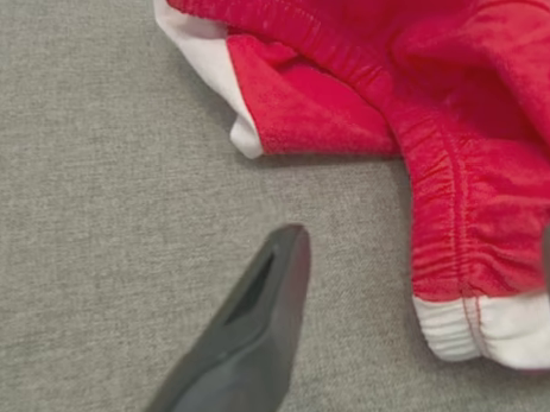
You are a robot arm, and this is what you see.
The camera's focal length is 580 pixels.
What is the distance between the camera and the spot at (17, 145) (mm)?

In this image, the depth of the spot at (17, 145) is roughly 213 mm.

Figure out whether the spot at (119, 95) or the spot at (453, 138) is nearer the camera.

Between the spot at (453, 138) and the spot at (119, 95), the one that comes first in depth is the spot at (453, 138).

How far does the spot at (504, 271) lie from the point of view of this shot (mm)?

The spot at (504, 271) has a depth from the camera of 139 mm.

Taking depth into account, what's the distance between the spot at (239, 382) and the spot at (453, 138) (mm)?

The real-world distance between the spot at (239, 382) and the spot at (453, 138) is approximately 111 mm.

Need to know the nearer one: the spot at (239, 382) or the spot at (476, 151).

Weighing the spot at (239, 382) against the spot at (476, 151) for camera distance, the nearer is the spot at (239, 382).

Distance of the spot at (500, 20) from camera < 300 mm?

Yes

